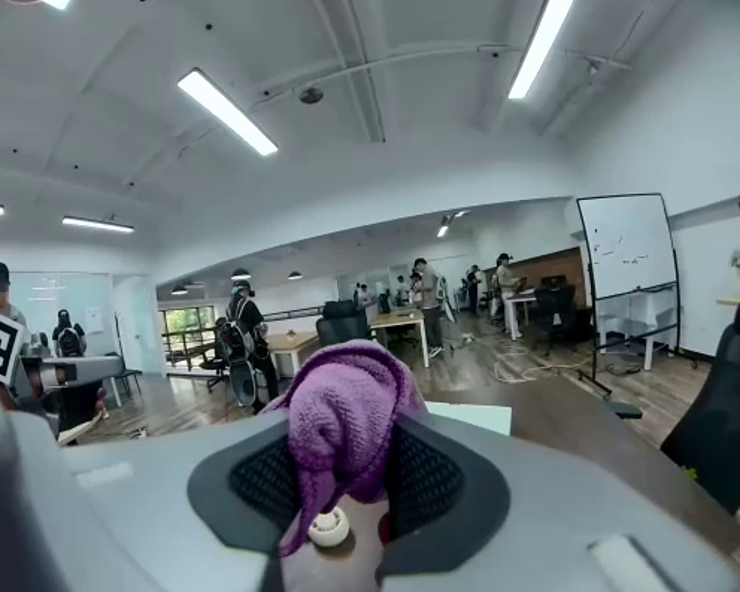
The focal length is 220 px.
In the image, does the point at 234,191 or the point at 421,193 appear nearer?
the point at 421,193

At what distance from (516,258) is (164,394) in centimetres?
727.2

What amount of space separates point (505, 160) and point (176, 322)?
22.970 feet

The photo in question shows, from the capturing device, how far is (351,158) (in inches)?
120.33

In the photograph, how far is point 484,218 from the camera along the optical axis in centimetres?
475.4

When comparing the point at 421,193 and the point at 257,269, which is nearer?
the point at 421,193

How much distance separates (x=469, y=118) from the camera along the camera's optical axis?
2.659 m

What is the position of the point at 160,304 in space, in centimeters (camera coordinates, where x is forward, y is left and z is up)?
(403.8, 488.0, -21.1)

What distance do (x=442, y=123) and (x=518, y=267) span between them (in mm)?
3256

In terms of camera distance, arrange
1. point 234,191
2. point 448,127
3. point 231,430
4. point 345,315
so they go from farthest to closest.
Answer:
point 234,191
point 448,127
point 345,315
point 231,430

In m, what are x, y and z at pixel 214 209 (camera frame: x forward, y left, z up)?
(3.443, 2.842, 1.603)

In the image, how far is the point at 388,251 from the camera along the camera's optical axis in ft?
16.680

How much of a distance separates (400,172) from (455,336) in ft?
10.277

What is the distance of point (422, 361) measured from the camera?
3.377 m

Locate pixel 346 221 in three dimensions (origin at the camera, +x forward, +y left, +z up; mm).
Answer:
(3143, 327, 1080)

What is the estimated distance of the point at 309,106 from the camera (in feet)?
7.377

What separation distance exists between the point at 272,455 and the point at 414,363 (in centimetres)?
354.6

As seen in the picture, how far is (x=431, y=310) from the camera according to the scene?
11.764 feet

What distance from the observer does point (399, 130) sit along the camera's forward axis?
9.477ft

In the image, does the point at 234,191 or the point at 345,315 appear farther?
the point at 234,191

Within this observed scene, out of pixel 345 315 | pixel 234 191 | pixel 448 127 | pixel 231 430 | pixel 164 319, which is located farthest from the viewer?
pixel 164 319

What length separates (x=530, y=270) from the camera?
13.136 feet

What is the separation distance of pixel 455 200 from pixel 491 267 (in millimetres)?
2600
